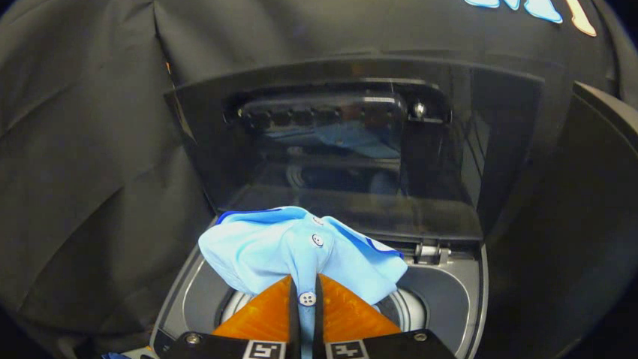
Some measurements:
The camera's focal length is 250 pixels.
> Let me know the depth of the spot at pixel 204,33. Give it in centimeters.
Looks like 49.3 cm.
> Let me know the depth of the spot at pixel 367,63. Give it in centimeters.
Looks like 15.0 cm.
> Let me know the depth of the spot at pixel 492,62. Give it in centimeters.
Looks like 49.3 cm.
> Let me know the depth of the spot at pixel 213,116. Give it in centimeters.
Looks like 21.8 cm.
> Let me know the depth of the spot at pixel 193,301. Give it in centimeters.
Looks like 23.4 cm.
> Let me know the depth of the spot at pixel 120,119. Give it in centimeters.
Looks like 44.8 cm.
